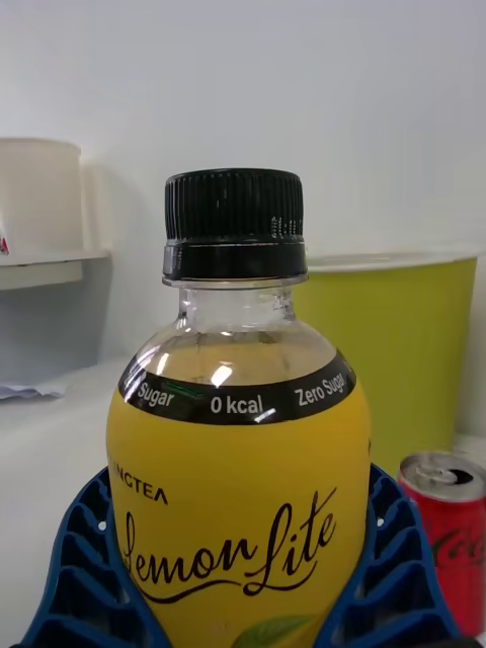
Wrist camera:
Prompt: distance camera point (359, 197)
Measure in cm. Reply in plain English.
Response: Looking through the camera, point (359, 197) is about 51.7 centimetres away.

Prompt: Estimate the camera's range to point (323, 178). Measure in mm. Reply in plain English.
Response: From the viewpoint of this photo, point (323, 178) is 545 millimetres away.

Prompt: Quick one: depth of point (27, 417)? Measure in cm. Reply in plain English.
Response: Relative to the camera, point (27, 417) sits at a depth of 67.4 centimetres.

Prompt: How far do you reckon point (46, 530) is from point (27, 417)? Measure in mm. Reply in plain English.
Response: The real-world distance between point (46, 530) and point (27, 417) is approximately 339 millimetres.

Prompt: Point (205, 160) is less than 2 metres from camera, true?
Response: yes

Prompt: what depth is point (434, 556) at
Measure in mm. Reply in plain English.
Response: The distance from the camera to point (434, 556) is 233 millimetres.

